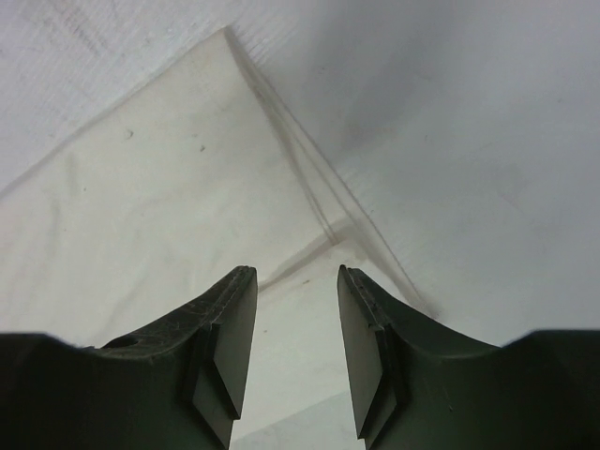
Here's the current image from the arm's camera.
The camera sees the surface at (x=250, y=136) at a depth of 18.6 centimetres.
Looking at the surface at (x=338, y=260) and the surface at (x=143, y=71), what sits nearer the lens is the surface at (x=143, y=71).
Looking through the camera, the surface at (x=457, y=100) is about 18.0 centimetres away.
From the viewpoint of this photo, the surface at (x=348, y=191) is 20.1 centimetres away.
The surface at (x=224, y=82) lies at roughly 17.5 centimetres from the camera.
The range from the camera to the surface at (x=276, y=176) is 19.6 centimetres.
